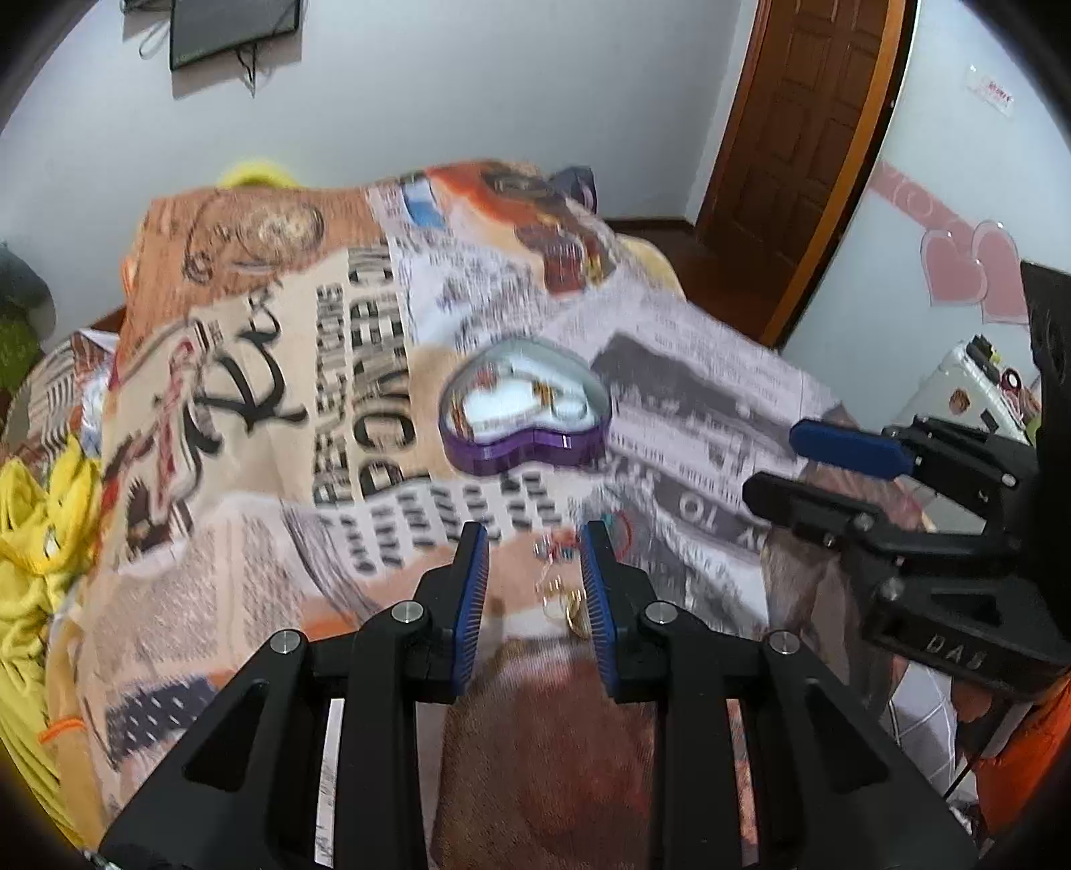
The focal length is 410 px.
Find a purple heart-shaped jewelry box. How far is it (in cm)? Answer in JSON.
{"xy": [526, 415], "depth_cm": 23.5}
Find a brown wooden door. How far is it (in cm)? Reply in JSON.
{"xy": [796, 147], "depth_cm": 120.9}
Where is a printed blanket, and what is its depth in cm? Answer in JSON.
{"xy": [267, 401], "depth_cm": 23.5}
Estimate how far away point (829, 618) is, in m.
0.171
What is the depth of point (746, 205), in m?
1.596
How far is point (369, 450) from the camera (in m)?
0.230
